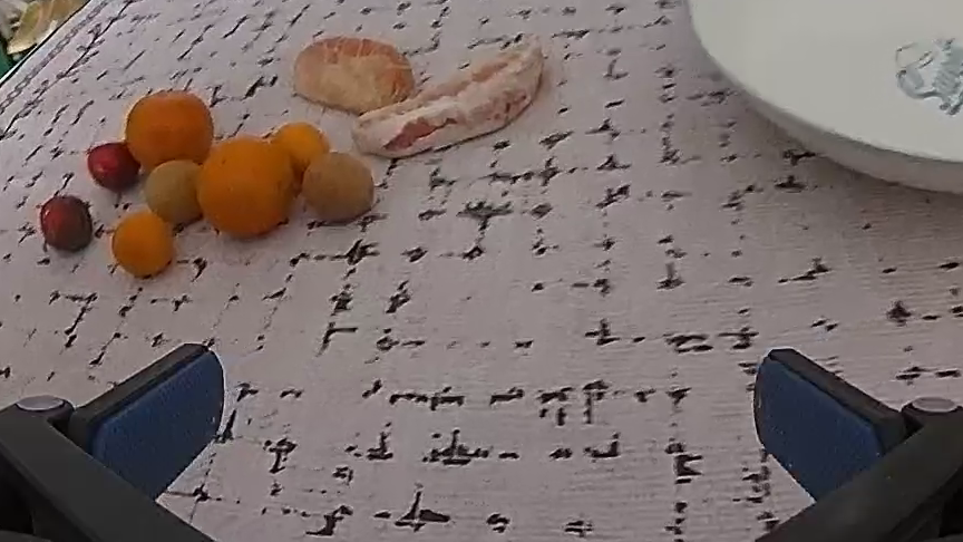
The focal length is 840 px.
1. If the robot grabbed the small round tan-brown fruit located at (339, 185) when it meant to grab the orange located at (166, 125), did it err to the right or left?
(A) right
(B) left
A
2. If the small round tan-brown fruit located at (339, 185) were moved slightly leftward in the frame, would it get farther from the orange located at (166, 125) in the image?
(A) no
(B) yes
A
